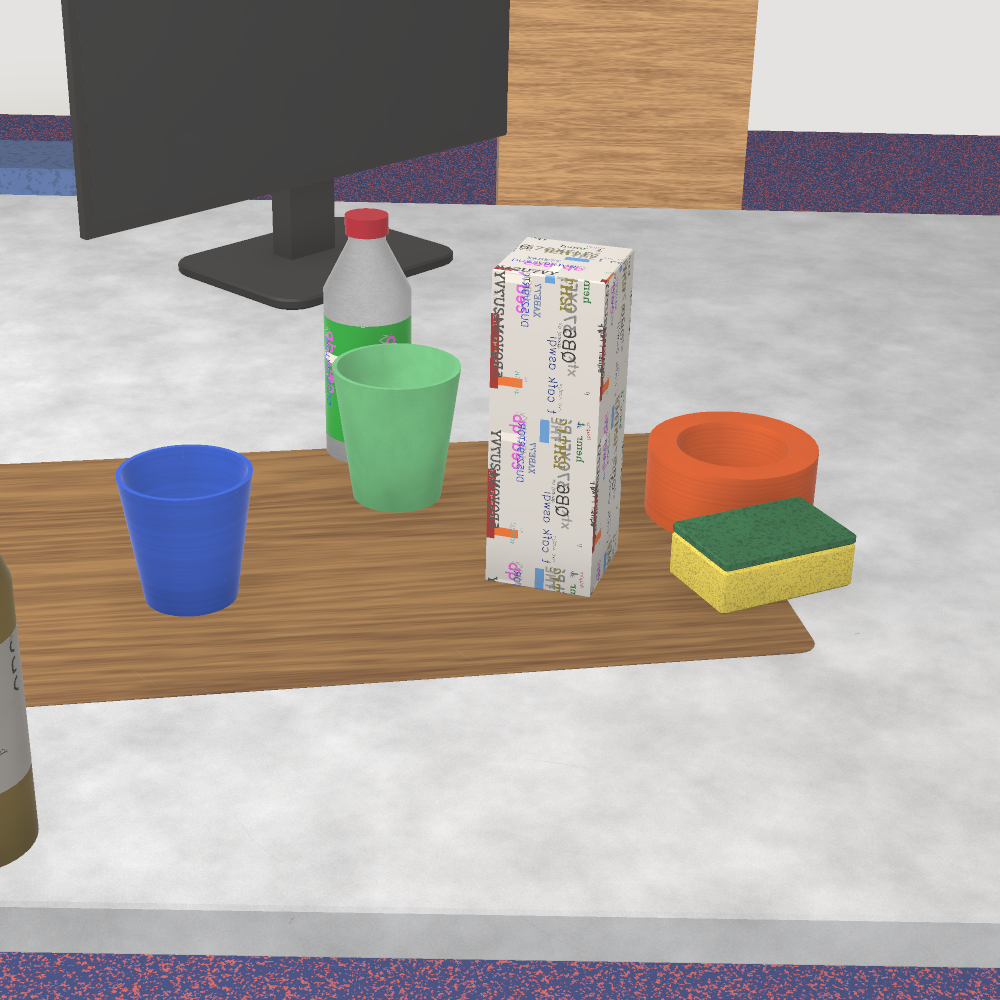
> What is the distance between the monitor at (272, 118) and the point at (801, 467), measured point to point?
~0.65 m
> What's the range from the camera to the point at (791, 468)?
~1.15 m
> What's the depth to the monitor at (272, 118)?
~1.56 m
> What's the depth to the box at (557, 413)?
~1.04 m
> is the point at (496, 102) more distant from the lens than the point at (801, 467)
(yes/no)
yes
> From where this photo was taken, how far away is the cup at (396, 422)?
~1.15 m
> Depth to the point at (805, 387), please.
~1.41 m
> From where this photo was taken, how far away is the point at (259, 462)?
~1.26 m
